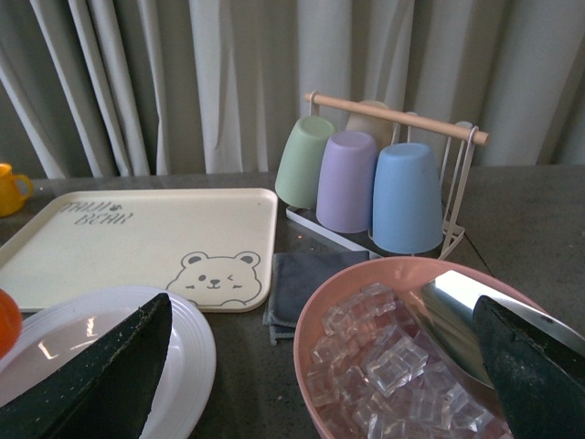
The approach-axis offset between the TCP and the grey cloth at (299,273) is 26.8 centimeters.
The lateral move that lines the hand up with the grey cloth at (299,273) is 0.1 centimeters left.
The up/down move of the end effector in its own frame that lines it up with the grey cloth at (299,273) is 19.8 centimeters down.
